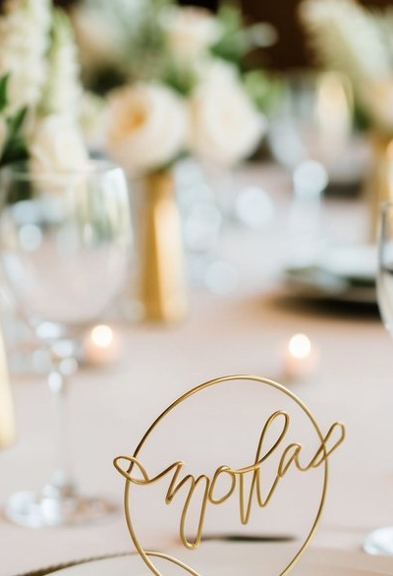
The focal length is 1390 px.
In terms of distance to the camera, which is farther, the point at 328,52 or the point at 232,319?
the point at 328,52

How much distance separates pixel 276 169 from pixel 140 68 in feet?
5.21

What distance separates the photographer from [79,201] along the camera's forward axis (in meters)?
1.20

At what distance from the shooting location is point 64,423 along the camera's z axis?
1.19 m

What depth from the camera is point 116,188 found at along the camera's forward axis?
47.9 inches

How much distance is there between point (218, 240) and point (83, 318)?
56.3 inches

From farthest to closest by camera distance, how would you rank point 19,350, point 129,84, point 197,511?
point 129,84 > point 19,350 > point 197,511

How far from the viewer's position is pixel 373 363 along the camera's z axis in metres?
1.70

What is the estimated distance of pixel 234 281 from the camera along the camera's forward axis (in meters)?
2.24

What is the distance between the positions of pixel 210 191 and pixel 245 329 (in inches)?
32.9

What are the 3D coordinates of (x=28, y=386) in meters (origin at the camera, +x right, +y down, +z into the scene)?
(-0.20, 0.12, 1.65)

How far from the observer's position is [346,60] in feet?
7.90

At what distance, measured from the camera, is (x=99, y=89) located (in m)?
2.45

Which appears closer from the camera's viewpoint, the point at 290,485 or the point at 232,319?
the point at 290,485

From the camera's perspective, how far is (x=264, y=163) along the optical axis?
159 inches

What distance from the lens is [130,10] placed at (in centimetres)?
235

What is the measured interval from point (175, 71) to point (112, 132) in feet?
0.82

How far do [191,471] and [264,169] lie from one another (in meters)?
2.62

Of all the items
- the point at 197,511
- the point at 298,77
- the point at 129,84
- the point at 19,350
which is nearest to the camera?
the point at 197,511

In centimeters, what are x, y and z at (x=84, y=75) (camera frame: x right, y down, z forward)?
(-20, -37, 246)

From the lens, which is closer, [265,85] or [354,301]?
[354,301]

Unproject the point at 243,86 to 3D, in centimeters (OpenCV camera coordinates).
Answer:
(8, -33, 232)

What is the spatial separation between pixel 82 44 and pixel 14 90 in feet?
3.45
